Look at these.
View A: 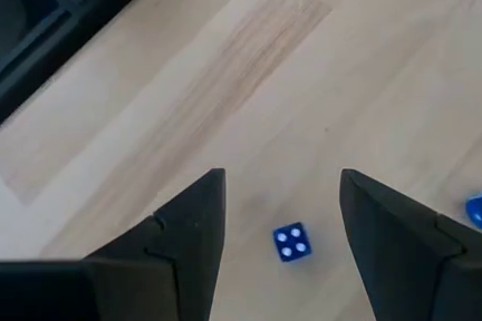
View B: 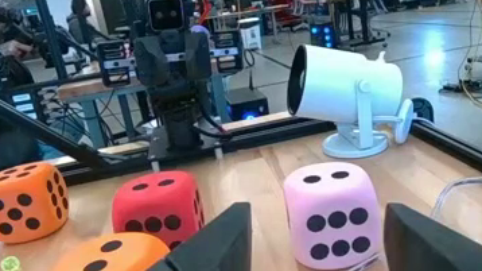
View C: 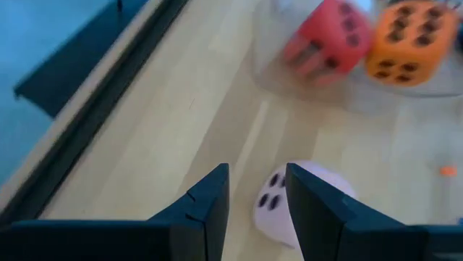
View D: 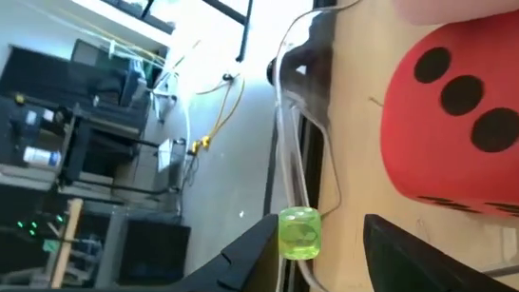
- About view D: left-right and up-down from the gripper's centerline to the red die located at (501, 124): Right 7 centimeters, up 3 centimeters.
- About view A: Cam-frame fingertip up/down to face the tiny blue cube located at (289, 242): Down.
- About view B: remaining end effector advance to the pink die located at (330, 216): 24 centimeters.
